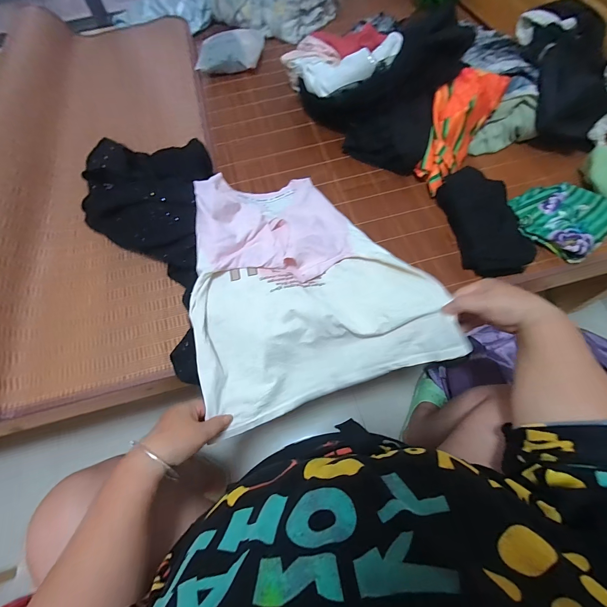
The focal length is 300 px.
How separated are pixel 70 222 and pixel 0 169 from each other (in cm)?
17.0

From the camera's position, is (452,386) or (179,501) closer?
(179,501)

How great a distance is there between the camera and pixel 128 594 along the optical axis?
0.29 meters

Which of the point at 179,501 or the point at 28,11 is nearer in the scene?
the point at 179,501

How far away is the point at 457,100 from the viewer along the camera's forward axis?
0.60 m

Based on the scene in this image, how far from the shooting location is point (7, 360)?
1.611 ft

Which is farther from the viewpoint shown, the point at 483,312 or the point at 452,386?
the point at 452,386

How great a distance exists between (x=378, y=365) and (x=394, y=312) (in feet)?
0.31

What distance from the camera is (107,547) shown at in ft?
0.95

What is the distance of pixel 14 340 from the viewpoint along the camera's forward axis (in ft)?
1.66

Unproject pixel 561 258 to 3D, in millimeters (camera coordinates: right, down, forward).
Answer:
(438, -76, 514)

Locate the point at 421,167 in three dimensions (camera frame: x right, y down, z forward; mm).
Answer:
(238, -275, 610)

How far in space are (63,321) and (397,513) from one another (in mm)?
598

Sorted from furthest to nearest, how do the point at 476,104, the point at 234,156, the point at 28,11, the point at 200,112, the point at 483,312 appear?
the point at 28,11 > the point at 200,112 > the point at 234,156 > the point at 476,104 > the point at 483,312

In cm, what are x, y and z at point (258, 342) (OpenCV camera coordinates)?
(-6.9, 5.9, 45.7)

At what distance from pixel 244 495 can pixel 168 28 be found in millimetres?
1437

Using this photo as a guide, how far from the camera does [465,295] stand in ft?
1.35

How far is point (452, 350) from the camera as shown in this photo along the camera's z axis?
43.0 centimetres

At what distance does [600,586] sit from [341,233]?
48.9 cm

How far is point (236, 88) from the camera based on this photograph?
848mm

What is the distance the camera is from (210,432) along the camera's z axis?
38.7cm

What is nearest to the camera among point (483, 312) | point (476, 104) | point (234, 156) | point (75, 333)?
point (483, 312)

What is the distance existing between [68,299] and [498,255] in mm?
762
